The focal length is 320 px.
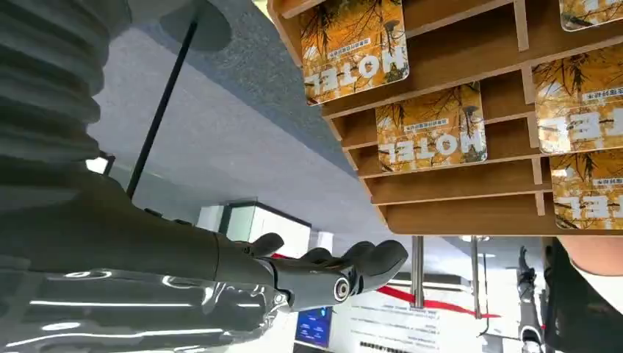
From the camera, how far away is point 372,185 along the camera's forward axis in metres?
0.217

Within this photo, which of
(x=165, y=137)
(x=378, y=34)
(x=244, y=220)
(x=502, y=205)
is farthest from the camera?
(x=244, y=220)

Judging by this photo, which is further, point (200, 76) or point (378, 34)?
point (200, 76)

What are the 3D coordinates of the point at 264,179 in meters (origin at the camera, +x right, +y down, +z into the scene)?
(-0.396, 0.002, 2.670)

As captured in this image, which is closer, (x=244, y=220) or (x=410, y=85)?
(x=410, y=85)

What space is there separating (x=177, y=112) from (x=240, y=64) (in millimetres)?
679

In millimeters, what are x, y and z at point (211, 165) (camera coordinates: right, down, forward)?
(-810, -104, 2551)

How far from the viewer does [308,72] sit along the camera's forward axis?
160 millimetres

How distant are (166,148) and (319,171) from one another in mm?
1159

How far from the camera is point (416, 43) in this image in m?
0.153

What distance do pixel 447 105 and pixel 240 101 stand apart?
1.613 m

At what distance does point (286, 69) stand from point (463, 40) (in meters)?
1.323

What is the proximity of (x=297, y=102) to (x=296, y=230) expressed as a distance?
2278 mm

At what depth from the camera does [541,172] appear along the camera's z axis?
15.7 cm

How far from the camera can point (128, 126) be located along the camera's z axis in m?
2.099

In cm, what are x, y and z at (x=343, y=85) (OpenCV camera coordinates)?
(1.5, -4.3, 14.8)

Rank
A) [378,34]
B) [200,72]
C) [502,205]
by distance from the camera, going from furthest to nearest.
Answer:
[200,72]
[502,205]
[378,34]

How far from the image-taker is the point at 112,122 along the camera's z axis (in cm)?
208.7

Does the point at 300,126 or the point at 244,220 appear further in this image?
the point at 244,220

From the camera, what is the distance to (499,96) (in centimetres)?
14.6

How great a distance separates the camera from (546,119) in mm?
132

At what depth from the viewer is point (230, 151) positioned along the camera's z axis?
2.264m

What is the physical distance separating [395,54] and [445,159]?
0.056 metres
